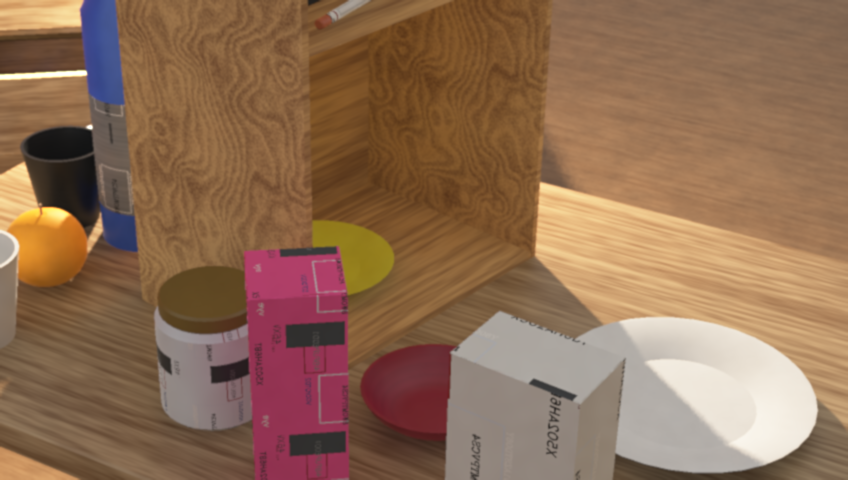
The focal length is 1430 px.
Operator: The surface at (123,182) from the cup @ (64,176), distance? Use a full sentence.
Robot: A straight line from the surface at (123,182) to the cup @ (64,176) would be 7.0 centimetres long.
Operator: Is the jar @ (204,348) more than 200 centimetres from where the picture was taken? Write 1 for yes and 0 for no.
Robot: 0
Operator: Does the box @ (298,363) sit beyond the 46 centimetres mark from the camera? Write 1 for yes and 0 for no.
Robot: 1
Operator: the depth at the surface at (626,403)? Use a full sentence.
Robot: From the viewpoint of this photo, the surface at (626,403) is 117.3 centimetres away.
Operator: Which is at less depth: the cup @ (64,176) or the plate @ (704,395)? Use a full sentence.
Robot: Of the cup @ (64,176) and the plate @ (704,395), the lower depth value goes to the plate.
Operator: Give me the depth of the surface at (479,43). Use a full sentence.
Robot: The surface at (479,43) has a depth from the camera of 132.4 centimetres.
